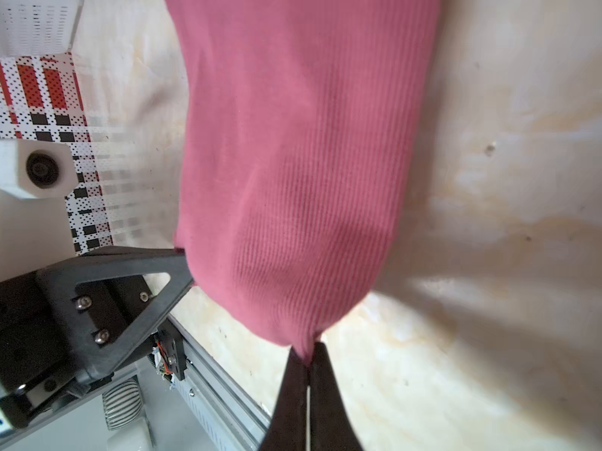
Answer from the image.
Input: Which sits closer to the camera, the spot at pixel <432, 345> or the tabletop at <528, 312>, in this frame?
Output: The tabletop at <528, 312>.
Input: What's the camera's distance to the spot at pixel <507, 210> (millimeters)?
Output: 74 millimeters.
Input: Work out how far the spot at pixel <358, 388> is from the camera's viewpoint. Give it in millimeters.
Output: 136 millimeters.
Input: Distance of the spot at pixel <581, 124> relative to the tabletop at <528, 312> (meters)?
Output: 0.05 meters.
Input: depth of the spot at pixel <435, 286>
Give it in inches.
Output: 4 inches.
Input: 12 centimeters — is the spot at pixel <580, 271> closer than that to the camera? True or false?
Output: True.
